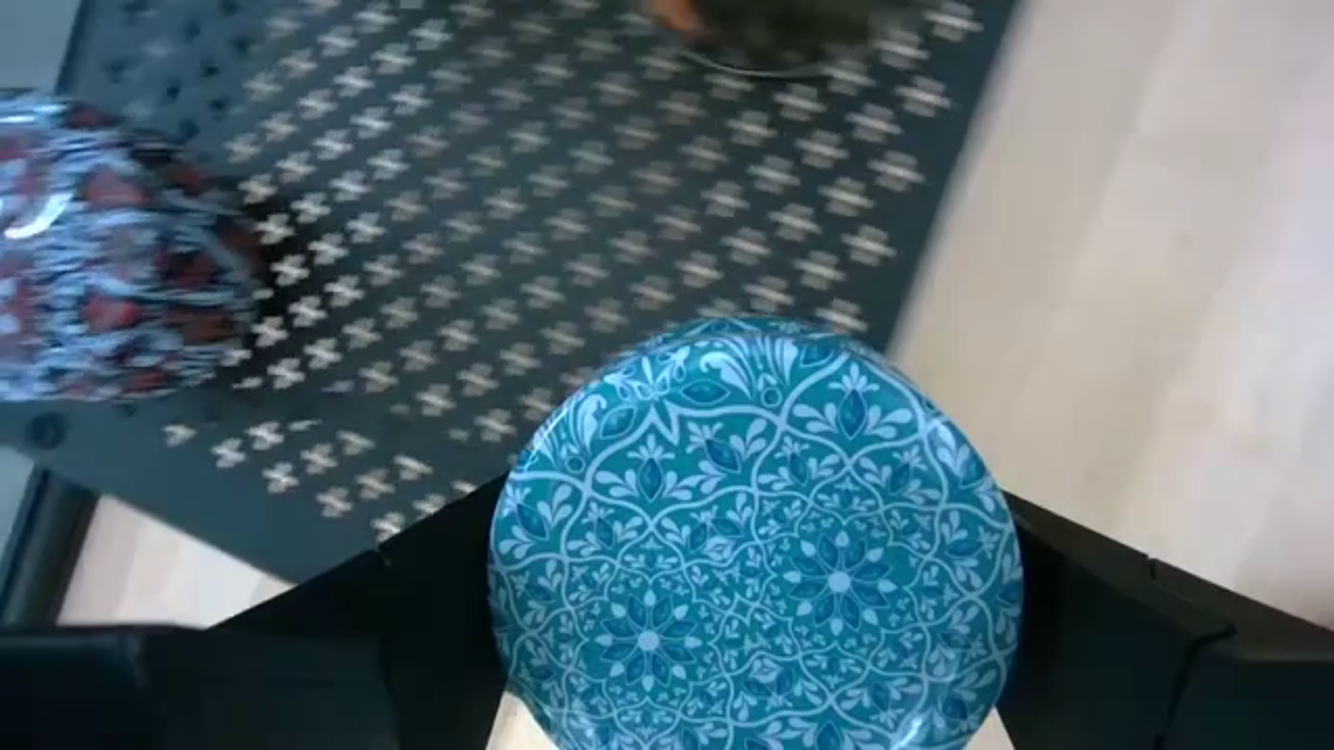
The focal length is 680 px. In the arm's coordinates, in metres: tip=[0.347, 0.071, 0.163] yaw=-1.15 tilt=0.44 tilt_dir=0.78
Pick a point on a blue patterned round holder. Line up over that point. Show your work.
Blue patterned round holder: pixel (755, 544)
Going straight down, the gripper lands at: (735, 500)
Error right in the image ≈ 0.005 m
Error up in the image ≈ -0.001 m
Image right, in the arm's axes = (cos(yaw), sin(yaw)) = (cos(-1.15), sin(-1.15)) = (0.408, -0.913)
Image up, in the arm's axes = (-sin(yaw), cos(yaw)) = (0.913, 0.408)
Move = error right × image right + error up × image up = 0.005 × (0.408, -0.913) + (-0.001) × (0.913, 0.408) = (0.001, -0.005) m
New position = tip + move = (0.347, 0.071) + (0.001, -0.005) = (0.348, 0.066) m
Distance to move = √(0.001² + (-0.005)²) = 0.005 m
Lined up before the move (within 0.02 m)? 0.005 < 0.02, so yes
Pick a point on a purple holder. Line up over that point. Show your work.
Purple holder: pixel (94, 248)
Going straight down, the gripper lands at: (735, 500)
Error right in the image ≈ -0.125 m
Error up in the image ≈ 0.047 m
Image right, in the arm's axes = (cos(yaw), sin(yaw)) = (cos(-1.15), sin(-1.15)) = (0.408, -0.913)
Image up, in the arm's axes = (-sin(yaw), cos(yaw)) = (0.913, 0.408)
Move = error right × image right + error up × image up = -0.125 × (0.408, -0.913) + 0.047 × (0.913, 0.408) = (-0.008, 0.133) m
New position = tip + move = (0.347, 0.071) + (-0.008, 0.133) = (0.339, 0.204) m
Distance to move = √((-0.008)² + 0.133²) = 0.133 m
Lined up before the move (within 0.02 m)? 0.133 ≥ 0.02, so no
